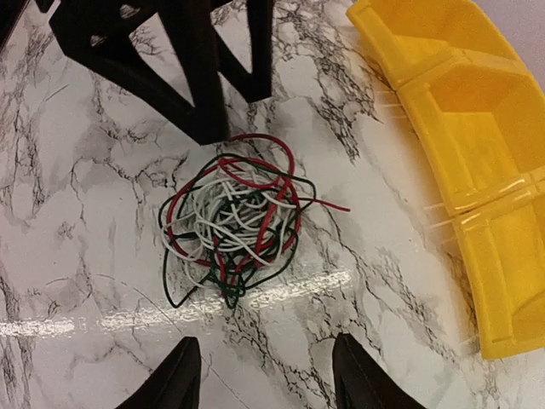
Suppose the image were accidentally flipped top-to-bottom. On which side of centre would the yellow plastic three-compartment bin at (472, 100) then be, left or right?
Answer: right
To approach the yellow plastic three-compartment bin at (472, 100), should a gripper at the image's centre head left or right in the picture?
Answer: right
